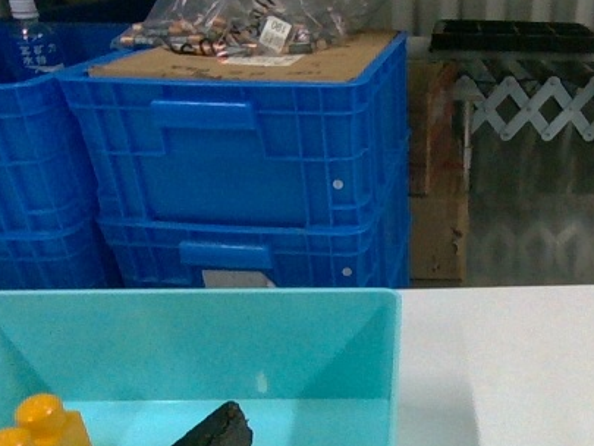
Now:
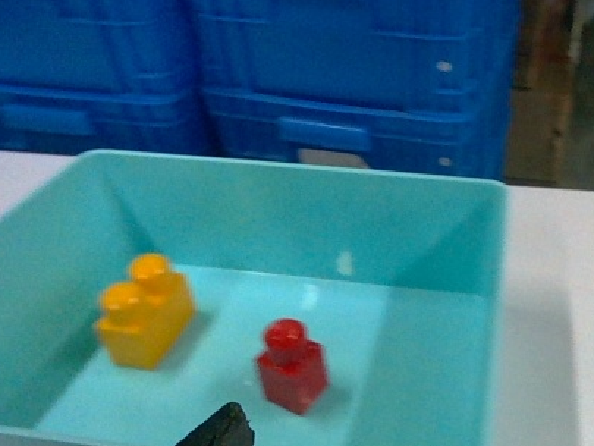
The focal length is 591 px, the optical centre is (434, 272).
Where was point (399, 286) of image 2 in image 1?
[304, 399]
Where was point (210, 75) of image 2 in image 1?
[106, 207]
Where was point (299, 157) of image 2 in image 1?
[203, 279]
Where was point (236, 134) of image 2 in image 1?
[136, 261]
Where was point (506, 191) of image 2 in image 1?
[398, 296]
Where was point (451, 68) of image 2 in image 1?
[344, 185]
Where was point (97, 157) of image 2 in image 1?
out of view
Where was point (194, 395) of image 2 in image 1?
out of view
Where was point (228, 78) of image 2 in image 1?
[125, 208]
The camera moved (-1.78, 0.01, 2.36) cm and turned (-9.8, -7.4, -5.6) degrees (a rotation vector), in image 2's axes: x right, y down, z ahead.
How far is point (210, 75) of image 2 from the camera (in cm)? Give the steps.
Same point in image 1: (106, 207)
Lens distortion: small
Corrected for the turn = (106, 207) rotated by (9.8, 7.4, 5.6) degrees = (202, 81)
Parallax in x = 202 - 210 = -8 px, too small to triangulate
Estimated depth: about 65.0 cm
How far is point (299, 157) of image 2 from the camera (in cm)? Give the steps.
Same point in image 1: (203, 279)
Lens distortion: small
Corrected for the turn = (203, 279) rotated by (9.8, 7.4, 5.6) degrees = (290, 160)
Parallax in x = 290 - 299 = -9 px, too small to triangulate
Estimated depth: about 68.8 cm
